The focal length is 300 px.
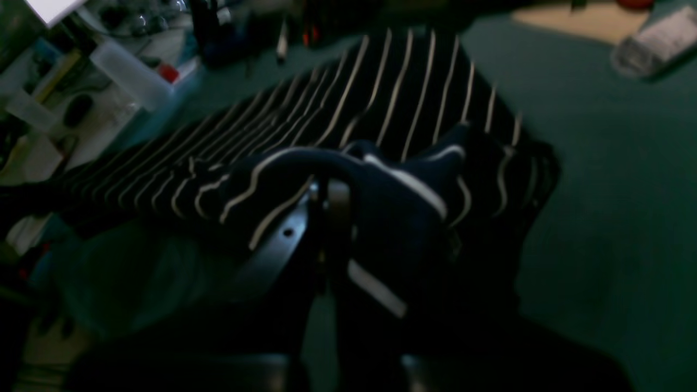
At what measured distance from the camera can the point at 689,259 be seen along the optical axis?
21.3 centimetres

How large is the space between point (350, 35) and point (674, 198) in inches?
18.02

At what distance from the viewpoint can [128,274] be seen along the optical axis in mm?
414

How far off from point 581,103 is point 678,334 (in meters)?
0.213

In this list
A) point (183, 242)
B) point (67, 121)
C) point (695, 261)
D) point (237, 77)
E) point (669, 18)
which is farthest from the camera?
point (67, 121)

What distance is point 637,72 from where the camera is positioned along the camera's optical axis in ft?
0.954

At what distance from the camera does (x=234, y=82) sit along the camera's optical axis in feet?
1.859

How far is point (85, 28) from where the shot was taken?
88.3cm

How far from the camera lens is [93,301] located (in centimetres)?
41.4

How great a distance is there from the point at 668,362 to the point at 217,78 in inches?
28.20

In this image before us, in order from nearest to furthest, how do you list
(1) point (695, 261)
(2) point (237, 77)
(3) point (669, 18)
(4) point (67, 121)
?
(1) point (695, 261) → (3) point (669, 18) → (2) point (237, 77) → (4) point (67, 121)

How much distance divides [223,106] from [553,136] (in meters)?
0.508

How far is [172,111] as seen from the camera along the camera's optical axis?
606 millimetres

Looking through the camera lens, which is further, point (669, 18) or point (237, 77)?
point (237, 77)

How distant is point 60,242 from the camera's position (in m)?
0.518

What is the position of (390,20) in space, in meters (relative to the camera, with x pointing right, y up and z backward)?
(0.067, 0.281, -0.477)

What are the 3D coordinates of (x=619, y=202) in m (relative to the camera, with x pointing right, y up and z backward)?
(0.225, -0.005, -0.246)

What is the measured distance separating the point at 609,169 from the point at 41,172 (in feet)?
3.580

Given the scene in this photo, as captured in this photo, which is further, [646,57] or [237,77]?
[237,77]

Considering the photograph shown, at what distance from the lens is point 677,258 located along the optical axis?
215mm

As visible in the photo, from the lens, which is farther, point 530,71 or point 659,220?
point 530,71

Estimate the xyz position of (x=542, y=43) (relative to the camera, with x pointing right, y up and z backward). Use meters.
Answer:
(0.230, 0.182, -0.353)

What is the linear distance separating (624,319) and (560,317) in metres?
0.040
